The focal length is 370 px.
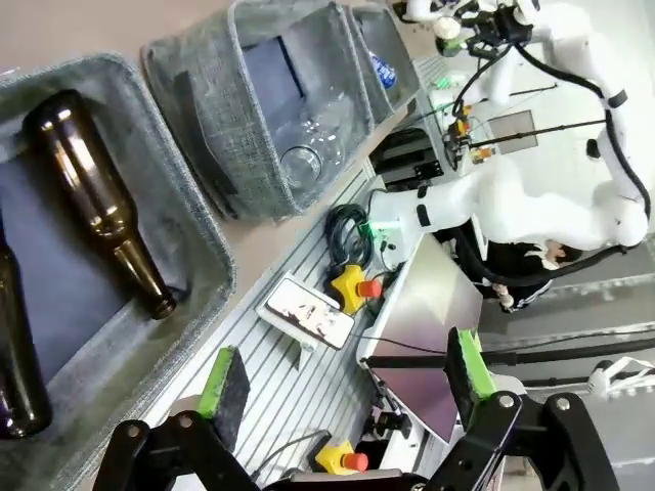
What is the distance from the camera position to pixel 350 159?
1.540 feet

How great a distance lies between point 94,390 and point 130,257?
4.39 inches

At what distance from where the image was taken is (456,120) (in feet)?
6.380

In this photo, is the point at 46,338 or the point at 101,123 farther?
the point at 101,123

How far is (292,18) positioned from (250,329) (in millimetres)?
467

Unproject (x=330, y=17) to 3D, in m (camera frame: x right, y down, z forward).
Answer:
(0.004, -0.342, 0.470)

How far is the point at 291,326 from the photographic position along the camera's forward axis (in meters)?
0.602

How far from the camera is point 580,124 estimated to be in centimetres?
235.0

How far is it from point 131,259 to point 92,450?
5.81 inches

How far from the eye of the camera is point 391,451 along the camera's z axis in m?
0.727

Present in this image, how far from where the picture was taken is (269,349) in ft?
2.040

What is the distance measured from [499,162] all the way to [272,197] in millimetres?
652

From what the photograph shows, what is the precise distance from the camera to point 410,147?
6.843 feet

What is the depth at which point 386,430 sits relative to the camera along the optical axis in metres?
0.780

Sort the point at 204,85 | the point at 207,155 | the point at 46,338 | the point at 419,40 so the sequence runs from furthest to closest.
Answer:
1. the point at 419,40
2. the point at 207,155
3. the point at 204,85
4. the point at 46,338

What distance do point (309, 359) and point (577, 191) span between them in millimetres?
3176

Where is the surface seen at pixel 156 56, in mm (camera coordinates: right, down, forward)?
(-171, -194, 308)

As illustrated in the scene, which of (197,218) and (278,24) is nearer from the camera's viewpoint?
(197,218)

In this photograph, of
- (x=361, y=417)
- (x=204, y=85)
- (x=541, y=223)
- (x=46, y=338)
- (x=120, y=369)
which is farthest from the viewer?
(x=361, y=417)

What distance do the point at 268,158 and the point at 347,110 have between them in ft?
0.618

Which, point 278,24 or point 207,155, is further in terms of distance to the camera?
point 278,24

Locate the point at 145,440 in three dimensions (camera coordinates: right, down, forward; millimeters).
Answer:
(-49, 52, 84)

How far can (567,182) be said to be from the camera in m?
2.780
